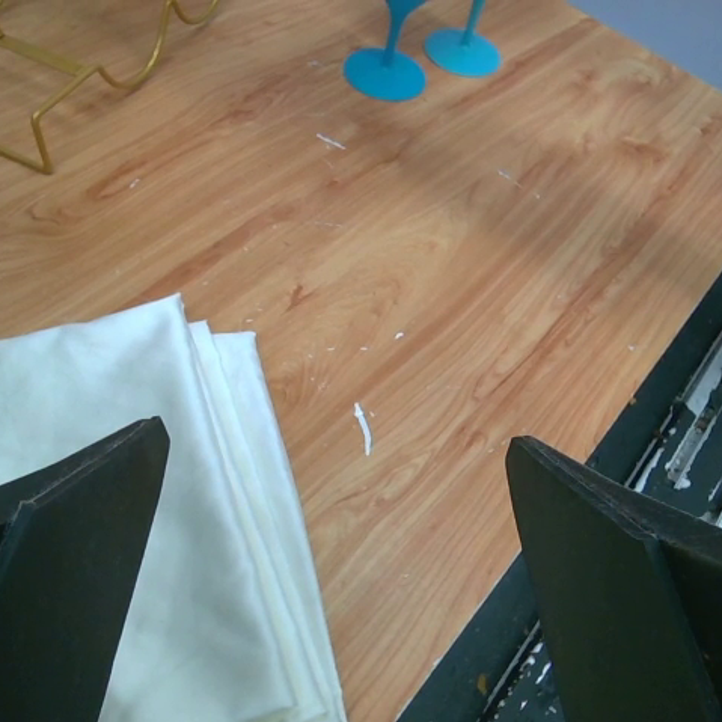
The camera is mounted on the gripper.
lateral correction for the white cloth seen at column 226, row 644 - Left.
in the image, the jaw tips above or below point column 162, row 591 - Above.
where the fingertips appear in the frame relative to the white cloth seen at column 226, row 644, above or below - Above.
